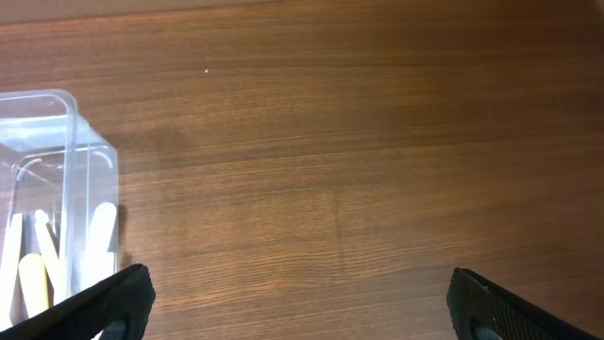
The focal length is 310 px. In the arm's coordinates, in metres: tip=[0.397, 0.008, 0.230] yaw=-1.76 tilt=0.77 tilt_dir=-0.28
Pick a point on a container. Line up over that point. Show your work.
Container: at (39, 180)
Spot straight below the gripper: (278, 278)
Gap right in the picture ≈ -0.266 m
Gap up in the picture ≈ 0.097 m
Picture right, in the arm's axes = (cos(yaw), sin(yaw)) = (cos(-1.76), sin(-1.76)) = (-0.188, -0.982)
Picture up, in the arm's axes = (-sin(yaw), cos(yaw)) = (0.982, -0.188)
Move = gap right × picture right + gap up × picture up = -0.266 × (-0.188, -0.982) + 0.097 × (0.982, -0.188) = (0.145, 0.243) m
New position = tip + move = (0.397, 0.008) + (0.145, 0.243) = (0.542, 0.251) m
Length of the move = √(0.145² + 0.243²) = 0.283 m
Lined up already (within 0.02 m)? 0.283 ≥ 0.02, so no
